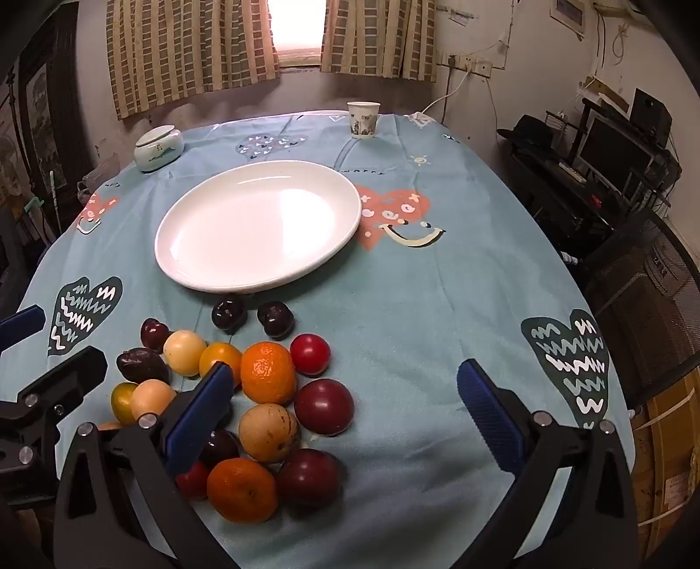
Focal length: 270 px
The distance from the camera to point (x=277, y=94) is 950 mm.
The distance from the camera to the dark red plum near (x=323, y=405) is 158 mm.
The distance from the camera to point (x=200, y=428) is 73 mm.
